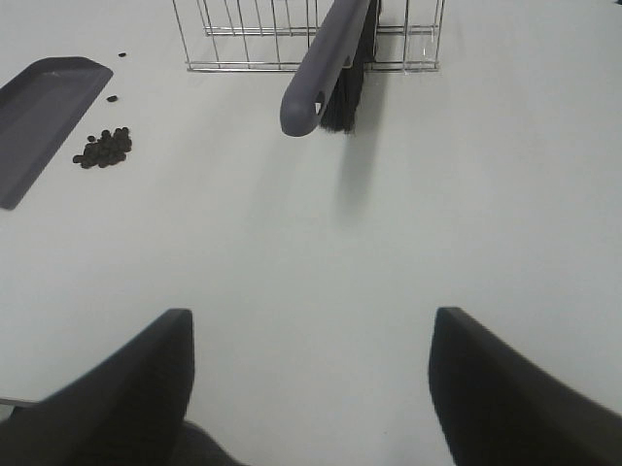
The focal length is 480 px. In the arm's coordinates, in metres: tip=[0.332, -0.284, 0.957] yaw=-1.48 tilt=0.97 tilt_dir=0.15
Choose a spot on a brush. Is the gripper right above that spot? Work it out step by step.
Brush: pixel (330, 63)
Where the gripper would land: below the picture
Offset right in the picture ≈ 0.009 m
Offset up in the picture ≈ 0.256 m
Picture right, in the arm's axes = (cos(yaw), sin(yaw)) = (cos(-1.48), sin(-1.48)) = (0.091, -0.996)
Picture up, in the arm's axes = (-sin(yaw), cos(yaw)) = (0.996, 0.091)
Move = offset right × picture right + offset up × picture up = 0.009 × (0.091, -0.996) + 0.256 × (0.996, 0.091) = (0.256, 0.014) m
Goal = tip + move = (0.332, -0.284) + (0.256, 0.014) = (0.588, -0.270) m
Distance to move = √(0.256² + 0.014²) = 0.256 m
Lined up (within 0.02 m)? 0.256 ≥ 0.02, so no
